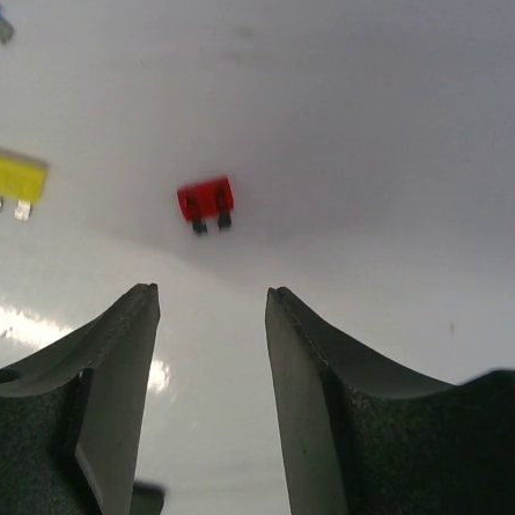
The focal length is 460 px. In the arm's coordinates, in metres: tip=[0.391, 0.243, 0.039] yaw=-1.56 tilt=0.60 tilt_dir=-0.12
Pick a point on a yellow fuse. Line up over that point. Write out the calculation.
Yellow fuse: pixel (14, 176)
Where the gripper would land: (199, 271)
Gap right in the picture ≈ -0.061 m
Gap up in the picture ≈ 0.038 m
Picture right, in the arm's axes = (cos(yaw), sin(yaw)) = (cos(-1.56), sin(-1.56)) = (0.011, -1.000)
Picture up, in the arm's axes = (-sin(yaw), cos(yaw)) = (1.000, 0.011)
Move = gap right × picture right + gap up × picture up = -0.061 × (0.011, -1.000) + 0.038 × (1.000, 0.011) = (0.037, 0.061) m
Goal = tip + move = (0.391, 0.243) + (0.037, 0.061) = (0.428, 0.304) m
Length of the move = √(0.037² + 0.061²) = 0.071 m
Already lined up (within 0.02 m)? 0.071 ≥ 0.02, so no
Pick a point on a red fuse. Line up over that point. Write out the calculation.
Red fuse: pixel (207, 199)
Where the gripper would land: (199, 271)
Gap right in the picture ≈ 0.003 m
Gap up in the picture ≈ 0.028 m
Picture right, in the arm's axes = (cos(yaw), sin(yaw)) = (cos(-1.56), sin(-1.56)) = (0.011, -1.000)
Picture up, in the arm's axes = (-sin(yaw), cos(yaw)) = (1.000, 0.011)
Move = gap right × picture right + gap up × picture up = 0.003 × (0.011, -1.000) + 0.028 × (1.000, 0.011) = (0.028, -0.003) m
Goal = tip + move = (0.391, 0.243) + (0.028, -0.003) = (0.419, 0.240) m
Length of the move = √(0.028² + (-0.003)²) = 0.028 m
Already lined up (within 0.02 m)? 0.028 ≥ 0.02, so no
